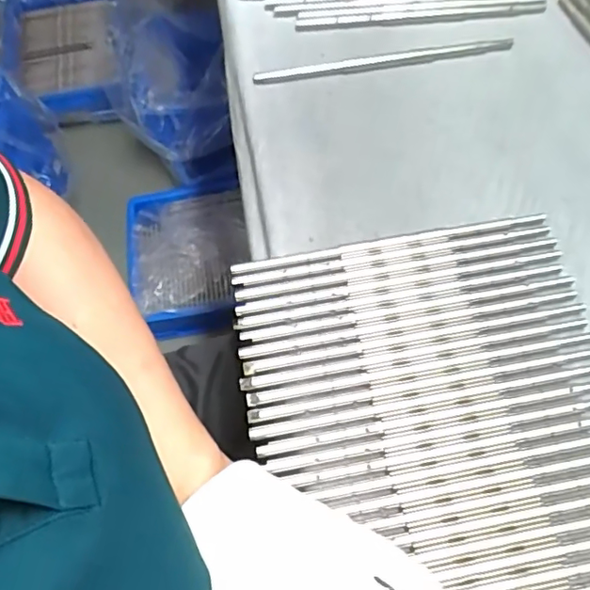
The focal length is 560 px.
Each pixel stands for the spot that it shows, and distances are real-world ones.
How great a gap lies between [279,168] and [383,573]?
27.7 cm

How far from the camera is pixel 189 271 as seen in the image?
43.65 inches

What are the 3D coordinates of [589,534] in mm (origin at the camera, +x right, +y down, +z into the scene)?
(154, 125, 285)

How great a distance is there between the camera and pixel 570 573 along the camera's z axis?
0.908 feet

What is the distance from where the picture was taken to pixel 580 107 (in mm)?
415

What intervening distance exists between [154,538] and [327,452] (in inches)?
4.70

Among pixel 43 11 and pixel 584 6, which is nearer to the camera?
pixel 584 6

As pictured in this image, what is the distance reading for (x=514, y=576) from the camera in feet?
0.910

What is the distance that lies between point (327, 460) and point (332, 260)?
0.131 meters

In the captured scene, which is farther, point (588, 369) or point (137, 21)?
point (137, 21)

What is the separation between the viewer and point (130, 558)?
0.204 m

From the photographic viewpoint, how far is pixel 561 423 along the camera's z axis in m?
0.312

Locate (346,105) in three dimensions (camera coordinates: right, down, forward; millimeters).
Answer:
(40, -147, 436)

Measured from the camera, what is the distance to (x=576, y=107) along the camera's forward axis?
0.415 m

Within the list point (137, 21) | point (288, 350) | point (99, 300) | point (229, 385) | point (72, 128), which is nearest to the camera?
point (99, 300)

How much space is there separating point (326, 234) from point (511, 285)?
4.92 inches

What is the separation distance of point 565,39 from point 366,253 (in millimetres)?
262

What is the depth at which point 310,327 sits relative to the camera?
1.147 ft

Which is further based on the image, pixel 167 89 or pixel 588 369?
pixel 167 89

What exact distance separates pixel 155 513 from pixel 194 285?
88.7 cm

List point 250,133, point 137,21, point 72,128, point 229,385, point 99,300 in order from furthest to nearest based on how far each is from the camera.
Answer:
point 72,128 > point 137,21 > point 229,385 > point 250,133 > point 99,300

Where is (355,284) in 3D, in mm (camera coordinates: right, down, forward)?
(39, -7, 362)

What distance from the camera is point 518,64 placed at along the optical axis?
1.458 ft
